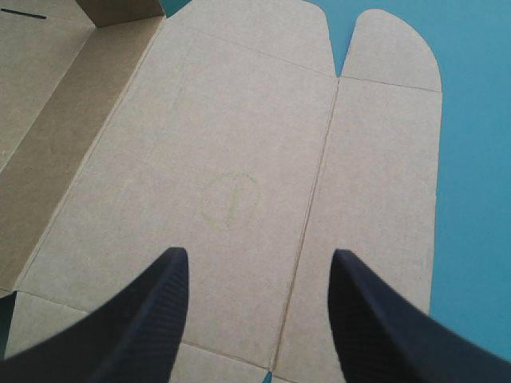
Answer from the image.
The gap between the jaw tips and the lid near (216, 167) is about twenty-three centimetres.
